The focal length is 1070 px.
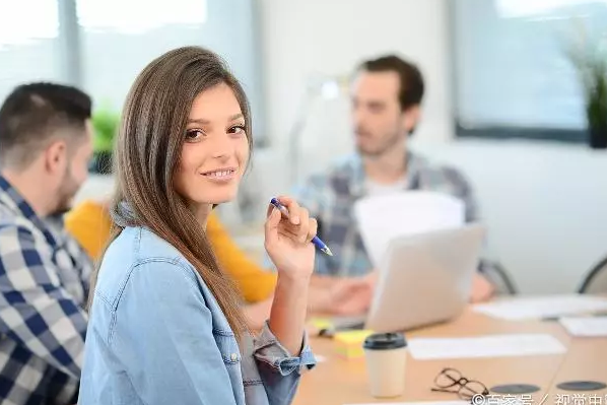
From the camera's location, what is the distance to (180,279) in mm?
1655

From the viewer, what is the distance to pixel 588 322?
114 inches

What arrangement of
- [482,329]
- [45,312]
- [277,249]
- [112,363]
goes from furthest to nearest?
[482,329]
[45,312]
[277,249]
[112,363]

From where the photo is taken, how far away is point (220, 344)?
172 cm

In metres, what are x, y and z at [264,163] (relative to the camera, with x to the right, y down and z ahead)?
(-0.19, -0.19, 5.16)

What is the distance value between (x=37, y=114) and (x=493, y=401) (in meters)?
1.41

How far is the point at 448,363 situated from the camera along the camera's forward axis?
2.52 metres

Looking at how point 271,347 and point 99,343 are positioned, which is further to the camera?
point 271,347

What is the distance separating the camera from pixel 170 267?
1.66 m

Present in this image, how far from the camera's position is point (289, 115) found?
5.22m

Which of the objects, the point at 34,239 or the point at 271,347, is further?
the point at 34,239

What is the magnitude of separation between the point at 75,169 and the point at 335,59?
242cm

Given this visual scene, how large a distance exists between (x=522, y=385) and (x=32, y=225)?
1.22 meters

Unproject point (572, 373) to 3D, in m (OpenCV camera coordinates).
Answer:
(0.60, 0.38, 2.40)

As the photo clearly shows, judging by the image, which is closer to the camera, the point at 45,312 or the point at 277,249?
the point at 277,249

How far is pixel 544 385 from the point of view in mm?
2292

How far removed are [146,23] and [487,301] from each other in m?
2.51

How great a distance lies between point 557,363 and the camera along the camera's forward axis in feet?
8.15

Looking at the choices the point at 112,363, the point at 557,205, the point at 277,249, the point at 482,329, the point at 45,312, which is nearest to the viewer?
the point at 112,363

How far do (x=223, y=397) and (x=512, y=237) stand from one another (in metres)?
3.12

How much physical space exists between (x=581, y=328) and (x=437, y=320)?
0.39 meters

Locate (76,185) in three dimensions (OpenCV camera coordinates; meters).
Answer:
(-0.60, -0.05, 2.84)

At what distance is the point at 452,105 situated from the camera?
4.77 metres
